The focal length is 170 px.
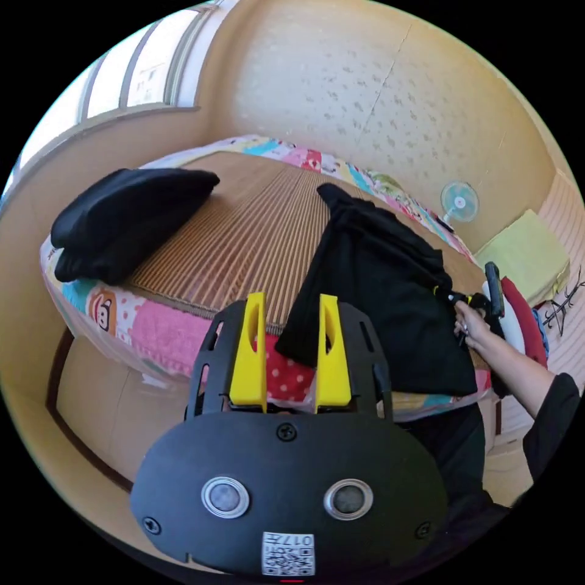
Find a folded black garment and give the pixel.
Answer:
(122, 212)

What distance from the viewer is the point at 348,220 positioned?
437mm

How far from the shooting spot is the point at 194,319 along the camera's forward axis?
0.737ft

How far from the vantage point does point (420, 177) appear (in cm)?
128.8

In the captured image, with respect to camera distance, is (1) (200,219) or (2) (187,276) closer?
(2) (187,276)

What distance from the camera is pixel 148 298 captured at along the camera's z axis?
21.9cm

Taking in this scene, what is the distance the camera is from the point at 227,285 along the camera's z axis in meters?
0.271

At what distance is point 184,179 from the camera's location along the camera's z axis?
0.291 metres

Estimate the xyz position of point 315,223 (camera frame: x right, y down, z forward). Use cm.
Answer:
(5.6, -21.0, 46.1)

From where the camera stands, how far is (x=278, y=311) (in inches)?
10.27

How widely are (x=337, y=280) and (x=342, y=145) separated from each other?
1.805 metres

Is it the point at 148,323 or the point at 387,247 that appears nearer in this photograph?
the point at 148,323

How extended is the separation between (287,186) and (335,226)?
1.079 feet

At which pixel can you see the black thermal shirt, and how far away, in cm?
(378, 286), 35.9 cm

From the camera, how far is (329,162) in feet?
3.844

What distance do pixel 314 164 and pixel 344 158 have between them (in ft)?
2.518

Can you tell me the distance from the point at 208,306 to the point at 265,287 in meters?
0.097

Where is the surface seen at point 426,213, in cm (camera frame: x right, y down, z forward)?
(134.7, -86.1, 133.5)

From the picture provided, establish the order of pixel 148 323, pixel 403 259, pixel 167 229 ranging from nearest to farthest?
1. pixel 148 323
2. pixel 167 229
3. pixel 403 259
